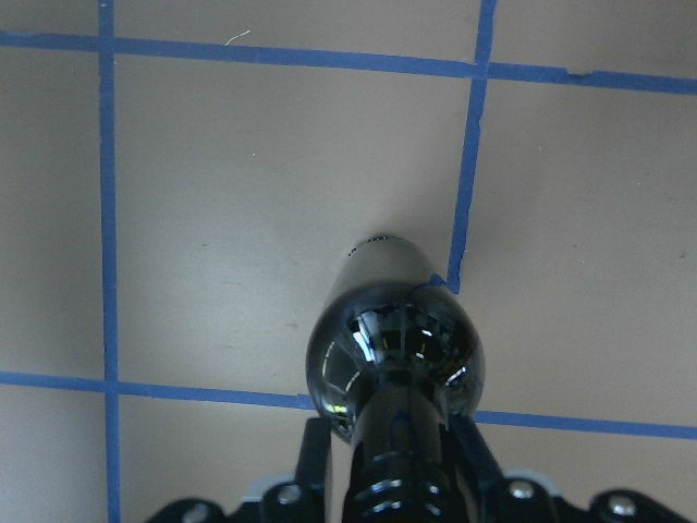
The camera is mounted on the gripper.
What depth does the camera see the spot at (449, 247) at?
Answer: Roughly 0.343 meters
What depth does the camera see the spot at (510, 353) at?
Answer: Roughly 0.357 meters
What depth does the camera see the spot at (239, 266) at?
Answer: Roughly 0.351 meters
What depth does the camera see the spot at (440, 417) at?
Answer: Roughly 0.156 meters
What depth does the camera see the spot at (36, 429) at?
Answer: Roughly 0.383 meters
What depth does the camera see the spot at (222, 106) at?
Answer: Roughly 0.330 meters
